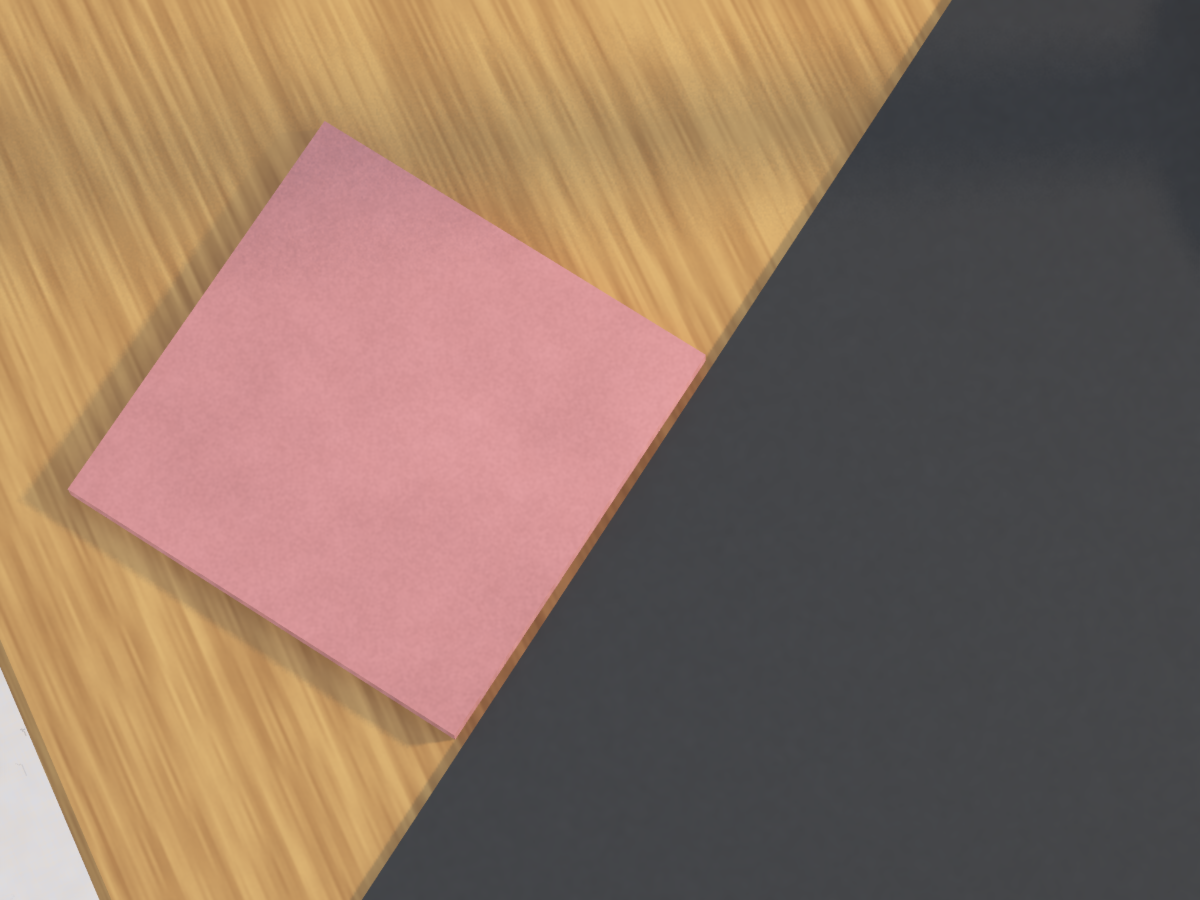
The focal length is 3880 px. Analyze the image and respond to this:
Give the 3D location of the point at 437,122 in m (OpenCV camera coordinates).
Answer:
(-0.029, -0.058, 0.692)

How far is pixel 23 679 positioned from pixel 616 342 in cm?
11.8

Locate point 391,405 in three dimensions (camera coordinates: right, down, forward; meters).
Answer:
(-0.036, -0.008, 0.674)

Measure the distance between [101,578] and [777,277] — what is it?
0.129 m

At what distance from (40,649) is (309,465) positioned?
0.184 ft

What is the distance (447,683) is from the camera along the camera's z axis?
662mm

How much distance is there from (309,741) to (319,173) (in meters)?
0.101

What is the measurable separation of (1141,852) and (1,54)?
0.246m

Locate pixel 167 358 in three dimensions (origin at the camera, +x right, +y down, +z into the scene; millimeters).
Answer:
(-75, -16, 677)

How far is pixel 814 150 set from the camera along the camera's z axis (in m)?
0.690

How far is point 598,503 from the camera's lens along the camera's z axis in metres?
0.670

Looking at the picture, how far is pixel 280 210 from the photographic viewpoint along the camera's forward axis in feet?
2.243

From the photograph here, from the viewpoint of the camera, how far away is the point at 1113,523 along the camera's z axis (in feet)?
2.204

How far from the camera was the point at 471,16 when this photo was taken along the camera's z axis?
2.287 feet

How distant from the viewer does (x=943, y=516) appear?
67.2 cm

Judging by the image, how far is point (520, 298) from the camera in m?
0.679

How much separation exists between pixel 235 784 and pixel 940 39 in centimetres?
18.2

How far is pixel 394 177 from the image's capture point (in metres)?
0.685
